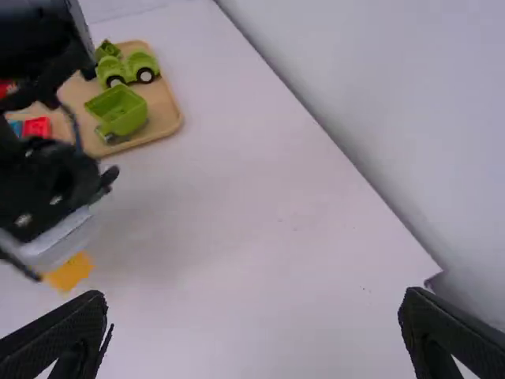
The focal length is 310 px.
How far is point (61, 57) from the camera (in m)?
0.185
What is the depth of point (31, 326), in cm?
6.9
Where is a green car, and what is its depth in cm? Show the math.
Position in the image: (139, 67)
Edge pixels: (96, 72), (158, 65)
Size in the image = sqrt((158 - 96)^2 + (72 - 65)^2) = 62 px
Real size ≈ 9.9 cm
Distance from the camera = focal length * real size / size in the image = 310 * 9.9 / 62 = 49.5 cm
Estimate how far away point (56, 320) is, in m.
0.072
